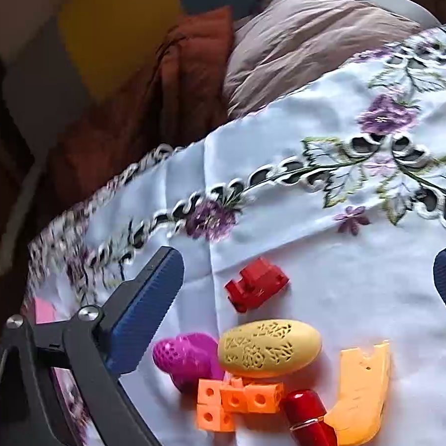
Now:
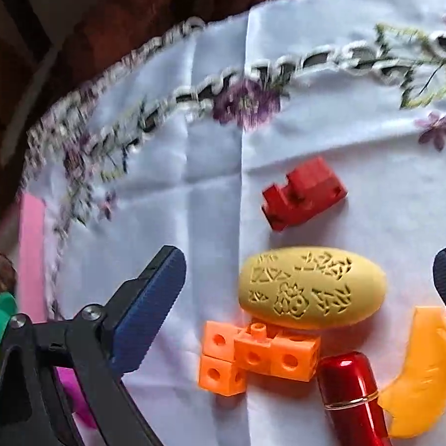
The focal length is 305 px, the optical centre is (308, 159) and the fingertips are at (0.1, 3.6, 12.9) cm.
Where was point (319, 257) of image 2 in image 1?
[269, 326]
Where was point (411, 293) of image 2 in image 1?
[343, 344]
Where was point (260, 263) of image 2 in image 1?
[230, 335]
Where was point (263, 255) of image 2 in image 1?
[232, 330]
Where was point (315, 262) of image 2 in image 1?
[266, 329]
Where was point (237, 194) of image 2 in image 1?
[211, 291]
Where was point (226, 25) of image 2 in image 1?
[188, 151]
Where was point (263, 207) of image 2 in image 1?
[228, 297]
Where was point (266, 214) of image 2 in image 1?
[232, 302]
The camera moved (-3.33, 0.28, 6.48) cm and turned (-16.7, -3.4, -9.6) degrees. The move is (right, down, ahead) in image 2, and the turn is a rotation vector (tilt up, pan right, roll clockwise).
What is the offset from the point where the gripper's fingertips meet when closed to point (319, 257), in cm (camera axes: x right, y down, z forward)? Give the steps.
Match in image 1: (269, 326)
Lens distortion: too large to triangulate
Estimated depth ≈ 14.0 cm
Right of the camera = (x - centre x) · depth / focal length = (319 - 308) · 14.0 / 305 = 0.5 cm
Down from the camera = (y - centre y) · depth / focal length = (257 - 159) · 14.0 / 305 = 4.5 cm
From the fingertips = (right, down, depth) - fingertips = (0.5, 4.5, 14.0) - (0.1, 3.6, 12.9) = (0.4, 0.9, 1.1) cm
Between the fingers? maybe
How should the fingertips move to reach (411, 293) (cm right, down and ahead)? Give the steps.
Match in image 1: (343, 344)
Lens distortion: too large to triangulate
Estimated depth ≈ 13.8 cm
Right of the camera ≈ 5.3 cm
Down from the camera ≈ 6.8 cm
From the fingertips = (right, down, depth) - fingertips = (5.3, 6.8, 13.8) - (0.1, 3.6, 12.9) = (5.2, 3.2, 0.9) cm
Between the fingers? no
